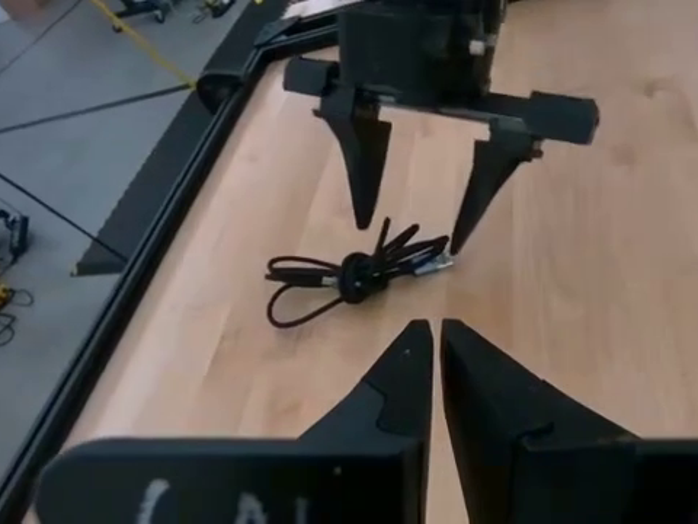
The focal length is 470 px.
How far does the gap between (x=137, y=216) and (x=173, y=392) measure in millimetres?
2116

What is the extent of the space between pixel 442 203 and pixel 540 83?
0.568ft

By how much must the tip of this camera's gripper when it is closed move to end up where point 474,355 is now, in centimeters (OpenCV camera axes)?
(0.3, -0.3, -2.4)

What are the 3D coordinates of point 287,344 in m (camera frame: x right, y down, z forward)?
(-0.048, 0.065, 0.377)

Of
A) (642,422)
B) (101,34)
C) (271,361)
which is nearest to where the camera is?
(642,422)

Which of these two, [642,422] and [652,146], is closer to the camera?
[642,422]

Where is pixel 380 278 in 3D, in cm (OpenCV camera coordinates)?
(2.5, 1.3, 36.1)

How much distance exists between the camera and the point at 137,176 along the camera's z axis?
8.362 feet

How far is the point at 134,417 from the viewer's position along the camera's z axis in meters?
0.393

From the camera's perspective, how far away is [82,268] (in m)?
2.242

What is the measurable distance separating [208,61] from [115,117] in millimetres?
697

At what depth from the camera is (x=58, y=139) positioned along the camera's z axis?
3.311m

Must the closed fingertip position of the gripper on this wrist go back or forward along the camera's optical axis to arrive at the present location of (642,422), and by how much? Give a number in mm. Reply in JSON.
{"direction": "forward", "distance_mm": 136}

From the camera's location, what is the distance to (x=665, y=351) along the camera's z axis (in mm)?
261

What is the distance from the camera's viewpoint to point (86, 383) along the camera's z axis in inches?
16.82

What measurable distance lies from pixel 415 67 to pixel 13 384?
2212mm

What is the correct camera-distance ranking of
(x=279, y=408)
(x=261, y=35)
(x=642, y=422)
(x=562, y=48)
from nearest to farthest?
(x=642, y=422)
(x=279, y=408)
(x=562, y=48)
(x=261, y=35)

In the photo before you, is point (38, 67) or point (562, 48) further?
point (38, 67)

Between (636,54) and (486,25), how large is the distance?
292mm

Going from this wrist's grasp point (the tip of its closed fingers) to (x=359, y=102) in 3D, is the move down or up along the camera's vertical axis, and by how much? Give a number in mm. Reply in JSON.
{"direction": "up", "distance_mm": 113}

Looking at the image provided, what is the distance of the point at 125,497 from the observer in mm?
38

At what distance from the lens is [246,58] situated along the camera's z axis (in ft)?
2.303

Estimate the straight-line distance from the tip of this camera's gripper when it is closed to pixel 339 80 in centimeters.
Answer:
21.8

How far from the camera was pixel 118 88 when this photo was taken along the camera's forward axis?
3.499 m

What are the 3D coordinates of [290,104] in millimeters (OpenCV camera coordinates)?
(-74, -203, 617)

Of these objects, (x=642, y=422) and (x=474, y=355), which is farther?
(x=642, y=422)

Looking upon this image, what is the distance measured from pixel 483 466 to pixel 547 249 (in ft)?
0.963
